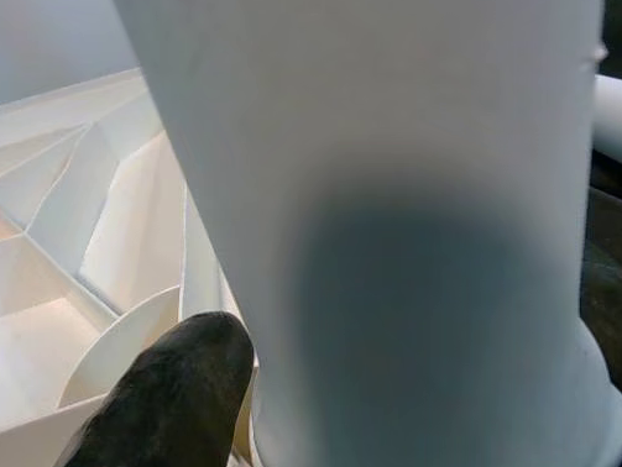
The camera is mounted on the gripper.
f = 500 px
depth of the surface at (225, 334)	8.4 cm
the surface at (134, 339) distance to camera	12.9 cm
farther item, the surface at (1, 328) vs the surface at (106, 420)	the surface at (1, 328)
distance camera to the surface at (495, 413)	5.5 cm
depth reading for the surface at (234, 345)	8.2 cm
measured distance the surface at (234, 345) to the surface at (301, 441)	2.4 cm
